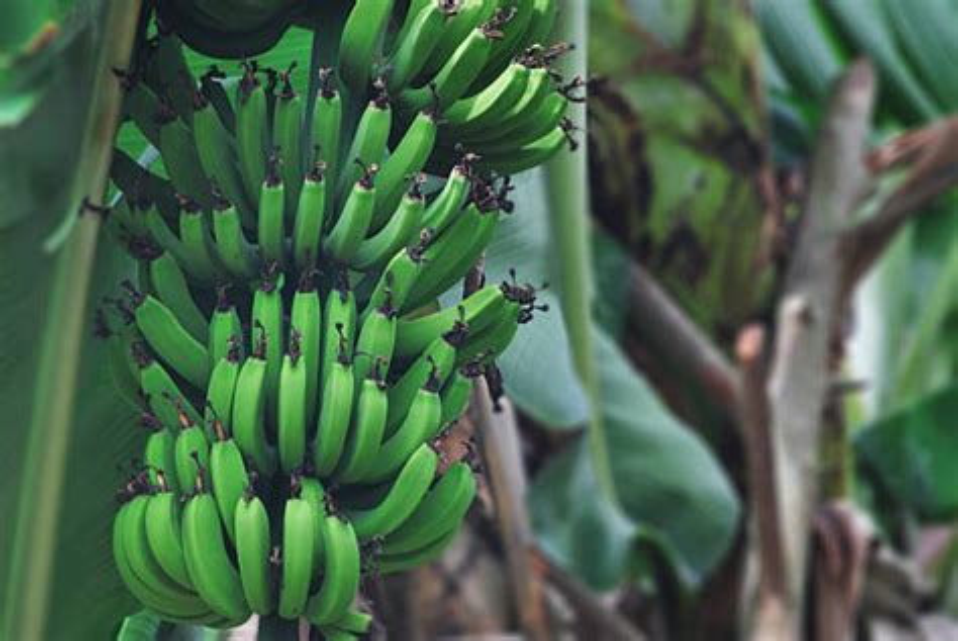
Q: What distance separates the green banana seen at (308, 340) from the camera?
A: Its depth is about 2.18 m.
